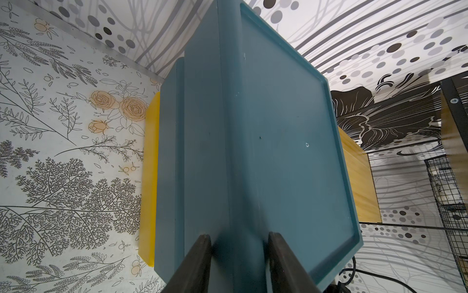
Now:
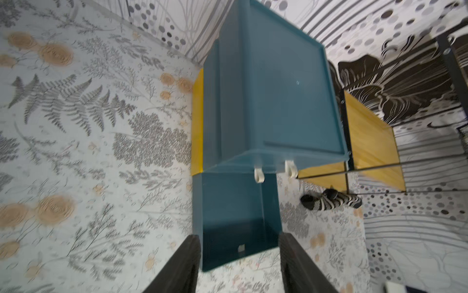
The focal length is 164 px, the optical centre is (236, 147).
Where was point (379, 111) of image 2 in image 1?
[359, 139]
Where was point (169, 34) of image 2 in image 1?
[107, 31]
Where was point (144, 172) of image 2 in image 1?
[50, 267]
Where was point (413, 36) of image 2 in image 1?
[412, 75]
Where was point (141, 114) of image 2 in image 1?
[48, 163]
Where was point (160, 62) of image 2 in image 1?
[91, 72]
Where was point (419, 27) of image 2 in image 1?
[420, 66]
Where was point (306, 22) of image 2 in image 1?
[303, 42]
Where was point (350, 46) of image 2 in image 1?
[346, 76]
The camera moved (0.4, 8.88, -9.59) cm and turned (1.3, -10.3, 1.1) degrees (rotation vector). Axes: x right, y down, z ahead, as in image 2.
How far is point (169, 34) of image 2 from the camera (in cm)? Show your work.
In image 1: (107, 31)
Lens distortion: small, but non-square pixels can throw off triangulation
Depth ≈ 38.6 cm
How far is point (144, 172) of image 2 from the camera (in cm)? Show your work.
In image 1: (50, 267)
Lens distortion: small, but non-square pixels can throw off triangulation
Depth ≈ 30.7 cm
